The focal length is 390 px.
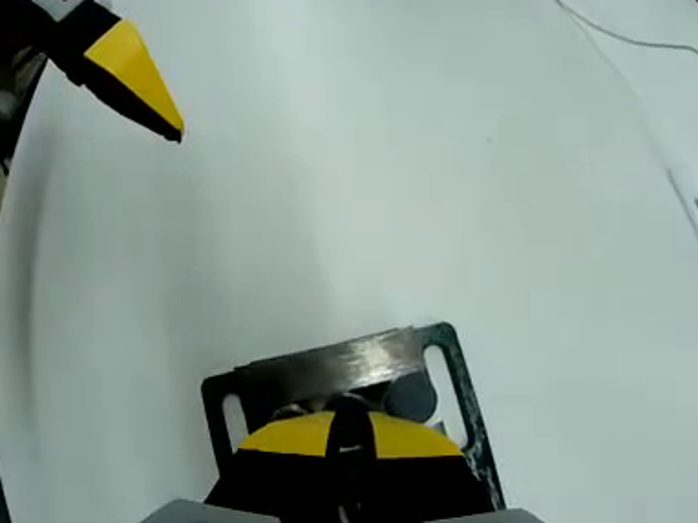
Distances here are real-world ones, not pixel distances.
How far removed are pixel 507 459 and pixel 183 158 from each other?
0.902 feet

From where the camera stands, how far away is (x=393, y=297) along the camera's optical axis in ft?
0.695

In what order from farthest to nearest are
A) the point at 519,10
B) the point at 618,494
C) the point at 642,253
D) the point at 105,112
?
the point at 519,10, the point at 105,112, the point at 642,253, the point at 618,494

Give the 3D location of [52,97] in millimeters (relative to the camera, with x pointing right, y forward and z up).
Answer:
(-290, 269, 152)

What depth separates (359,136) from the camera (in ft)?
0.823

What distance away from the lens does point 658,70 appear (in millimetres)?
310

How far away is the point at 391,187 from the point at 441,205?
0.033m

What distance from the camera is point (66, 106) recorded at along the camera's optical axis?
264 millimetres

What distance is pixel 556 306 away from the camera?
0.692 feet

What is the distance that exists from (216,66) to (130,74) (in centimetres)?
20.0

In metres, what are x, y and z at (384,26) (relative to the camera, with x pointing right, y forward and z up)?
(0.033, 0.298, 0.207)

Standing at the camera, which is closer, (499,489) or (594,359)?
(499,489)

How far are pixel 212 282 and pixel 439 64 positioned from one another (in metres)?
0.239

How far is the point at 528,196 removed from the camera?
238mm

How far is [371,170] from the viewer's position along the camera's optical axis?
0.241 meters

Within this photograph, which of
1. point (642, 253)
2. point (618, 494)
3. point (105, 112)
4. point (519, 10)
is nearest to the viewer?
point (618, 494)

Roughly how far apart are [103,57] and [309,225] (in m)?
0.149

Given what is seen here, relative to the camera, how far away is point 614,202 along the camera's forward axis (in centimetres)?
23.9

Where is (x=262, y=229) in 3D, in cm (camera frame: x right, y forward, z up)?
(-5.1, 22.4, 1.8)

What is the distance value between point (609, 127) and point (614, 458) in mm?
262

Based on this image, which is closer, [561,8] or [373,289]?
[373,289]

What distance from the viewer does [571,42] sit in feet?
1.009

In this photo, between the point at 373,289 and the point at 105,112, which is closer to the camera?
the point at 373,289
